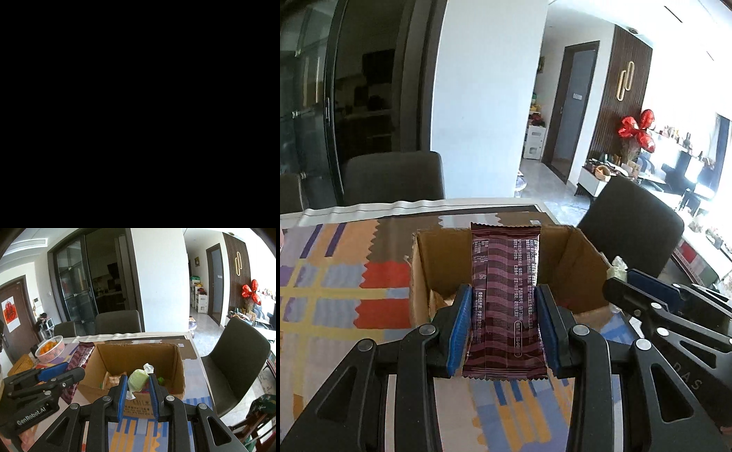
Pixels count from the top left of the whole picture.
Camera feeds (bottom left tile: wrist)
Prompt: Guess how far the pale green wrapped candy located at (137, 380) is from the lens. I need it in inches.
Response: 4.6

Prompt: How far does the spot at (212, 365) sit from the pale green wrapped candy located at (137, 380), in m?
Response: 0.756

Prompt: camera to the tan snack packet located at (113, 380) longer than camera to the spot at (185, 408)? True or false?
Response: True.

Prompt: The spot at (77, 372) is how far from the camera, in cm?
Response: 12.1

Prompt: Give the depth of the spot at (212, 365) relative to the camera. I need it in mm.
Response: 637

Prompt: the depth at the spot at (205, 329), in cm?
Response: 214.9

